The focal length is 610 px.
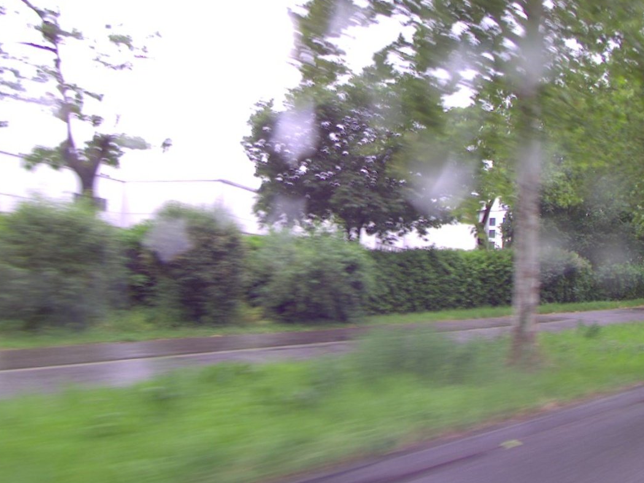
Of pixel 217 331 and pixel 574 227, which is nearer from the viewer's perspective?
pixel 217 331

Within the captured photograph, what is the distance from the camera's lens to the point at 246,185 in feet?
117

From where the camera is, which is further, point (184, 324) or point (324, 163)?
point (324, 163)

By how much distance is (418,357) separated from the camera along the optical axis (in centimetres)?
804

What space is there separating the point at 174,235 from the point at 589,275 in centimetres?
2774

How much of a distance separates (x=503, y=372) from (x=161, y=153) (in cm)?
1267

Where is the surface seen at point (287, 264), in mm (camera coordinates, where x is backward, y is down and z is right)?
(-16966, 612, -954)

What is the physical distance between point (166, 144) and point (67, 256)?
6575 mm

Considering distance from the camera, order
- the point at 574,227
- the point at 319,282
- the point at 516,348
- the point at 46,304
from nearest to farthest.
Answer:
the point at 516,348
the point at 46,304
the point at 319,282
the point at 574,227

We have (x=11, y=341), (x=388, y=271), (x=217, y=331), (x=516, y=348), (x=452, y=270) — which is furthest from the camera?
(x=452, y=270)

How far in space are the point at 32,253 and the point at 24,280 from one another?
576 millimetres

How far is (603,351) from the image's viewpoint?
11094 mm

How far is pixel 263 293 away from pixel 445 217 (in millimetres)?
10614

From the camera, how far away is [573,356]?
10569mm

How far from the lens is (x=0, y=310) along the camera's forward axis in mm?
11639

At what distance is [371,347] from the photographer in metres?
8.55

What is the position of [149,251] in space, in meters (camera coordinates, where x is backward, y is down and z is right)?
(-13.47, 0.22, -3.77)

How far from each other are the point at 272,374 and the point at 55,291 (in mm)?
5708

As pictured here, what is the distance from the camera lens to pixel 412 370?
844 cm

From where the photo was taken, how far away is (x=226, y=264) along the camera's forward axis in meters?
13.8

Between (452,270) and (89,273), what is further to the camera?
(452,270)

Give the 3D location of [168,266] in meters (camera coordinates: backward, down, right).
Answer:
(-13.80, 0.53, -3.44)

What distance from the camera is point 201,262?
1342cm
